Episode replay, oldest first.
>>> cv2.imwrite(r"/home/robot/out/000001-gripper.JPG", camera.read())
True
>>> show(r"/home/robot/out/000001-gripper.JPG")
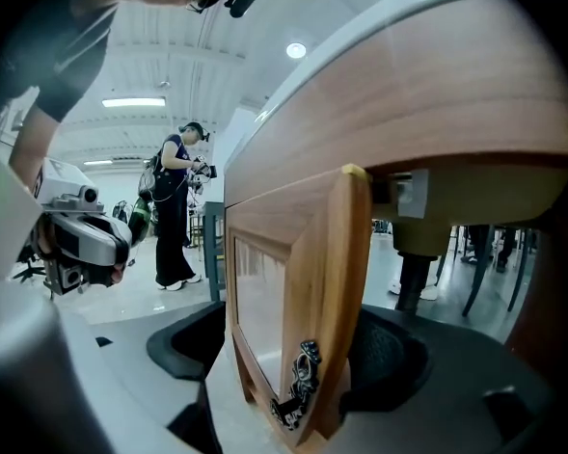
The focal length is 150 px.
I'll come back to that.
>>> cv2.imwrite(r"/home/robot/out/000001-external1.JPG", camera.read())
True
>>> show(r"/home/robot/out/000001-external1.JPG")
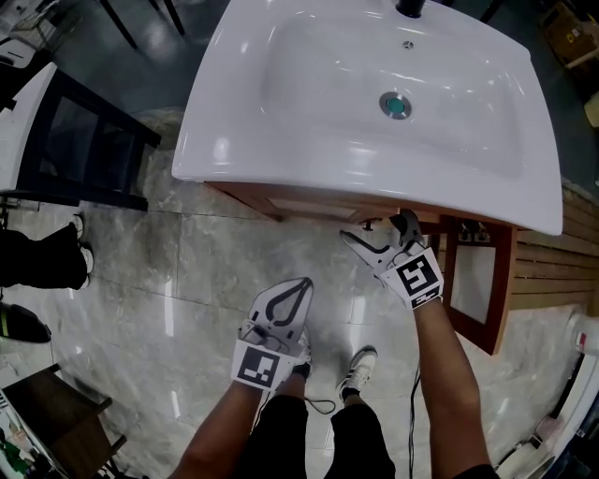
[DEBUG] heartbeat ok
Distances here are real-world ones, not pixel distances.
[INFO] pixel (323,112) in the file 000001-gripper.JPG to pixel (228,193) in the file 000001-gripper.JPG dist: 0.219 m
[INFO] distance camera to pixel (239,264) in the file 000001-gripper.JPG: 0.222 m
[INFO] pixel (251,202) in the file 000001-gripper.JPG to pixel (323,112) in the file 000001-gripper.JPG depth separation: 0.083 m
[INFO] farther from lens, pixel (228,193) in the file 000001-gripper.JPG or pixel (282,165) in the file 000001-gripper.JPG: pixel (228,193) in the file 000001-gripper.JPG
